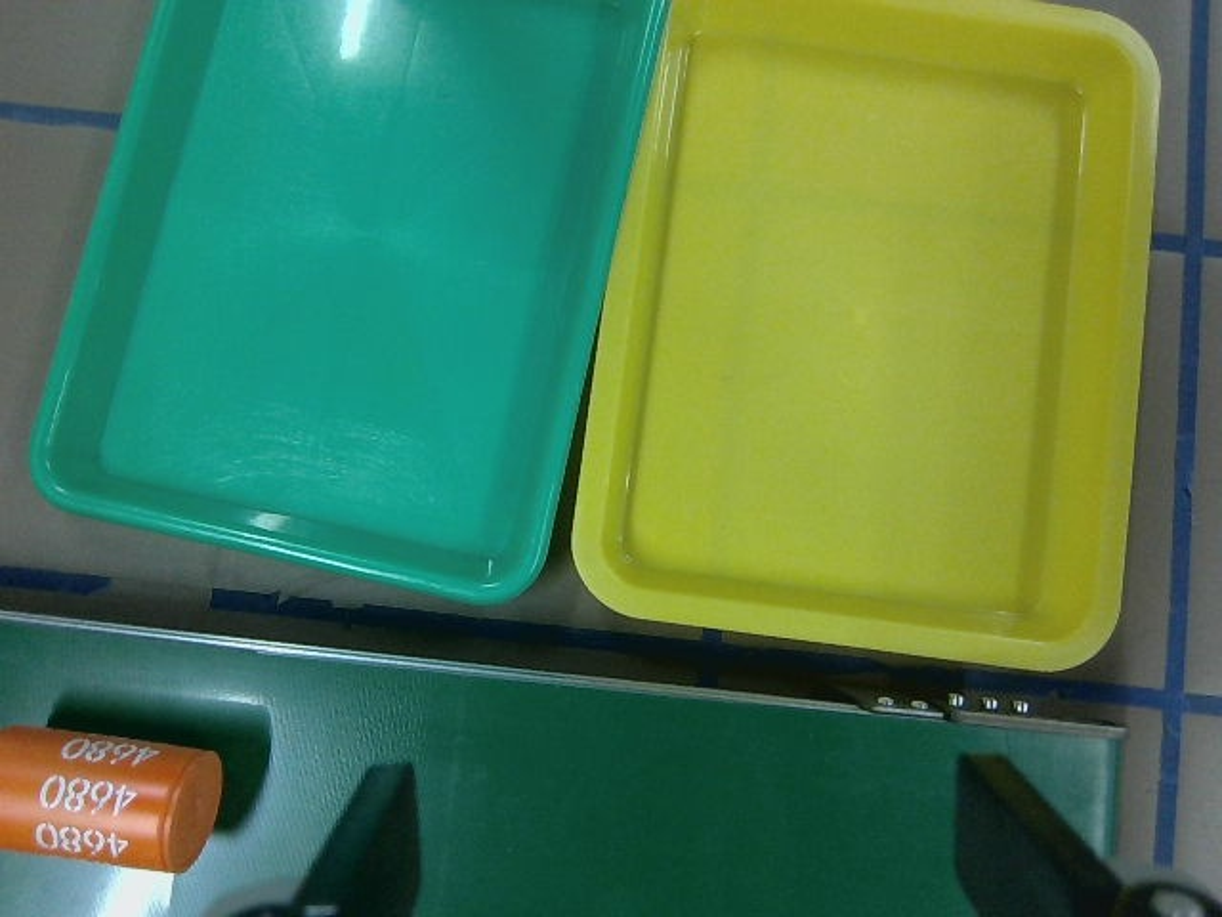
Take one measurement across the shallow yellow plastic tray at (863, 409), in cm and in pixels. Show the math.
Real size ≈ 25.6 cm
Opposite edges: (611, 284), (1139, 347)
Apparent size = √((1139 - 611)² + (347 - 284)²) = 532 px
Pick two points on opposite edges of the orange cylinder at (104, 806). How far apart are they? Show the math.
Real size ≈ 4.5 cm
Opposite edges: (97, 860), (114, 739)
Apparent size = √((114 - 97)² + (860 - 739)²) = 122 px
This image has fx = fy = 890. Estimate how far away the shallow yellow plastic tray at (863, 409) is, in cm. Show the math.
Depth = focal length × real size / apparent size = 890 × 25.6 / 532 = 42.8 cm
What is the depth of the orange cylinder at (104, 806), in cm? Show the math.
Depth = focal length × real size / apparent size = 890 × 4.5 / 122 = 32.8 cm
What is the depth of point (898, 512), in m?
0.446
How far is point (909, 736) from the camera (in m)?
0.371
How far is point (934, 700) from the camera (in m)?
0.399
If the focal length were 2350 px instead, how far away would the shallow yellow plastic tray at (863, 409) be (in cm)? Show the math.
Depth = focal length × real size / apparent size = 2350 × 25.6 / 532 = 113.1 cm
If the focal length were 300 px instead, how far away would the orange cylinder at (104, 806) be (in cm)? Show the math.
Depth = focal length × real size / apparent size = 300 × 4.5 / 122 = 11.1 cm
